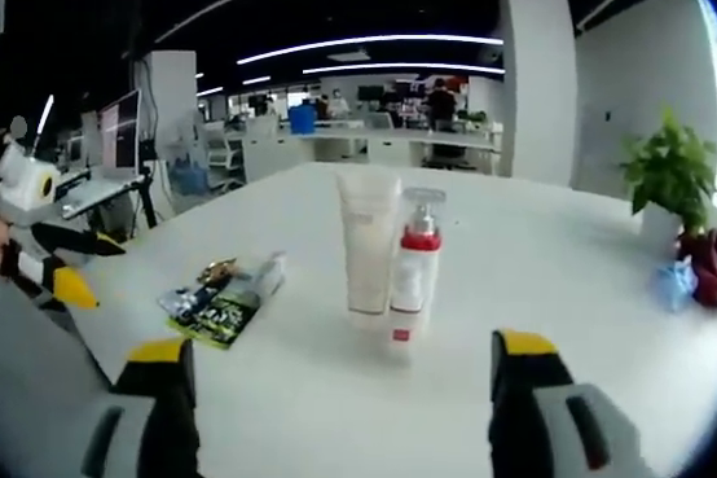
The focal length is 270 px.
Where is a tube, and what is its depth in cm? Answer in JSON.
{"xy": [368, 192], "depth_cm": 24.1}
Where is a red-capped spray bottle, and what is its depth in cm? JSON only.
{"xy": [417, 258], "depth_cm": 23.6}
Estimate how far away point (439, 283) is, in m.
0.376
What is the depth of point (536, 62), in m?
1.715
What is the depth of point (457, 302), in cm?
33.1
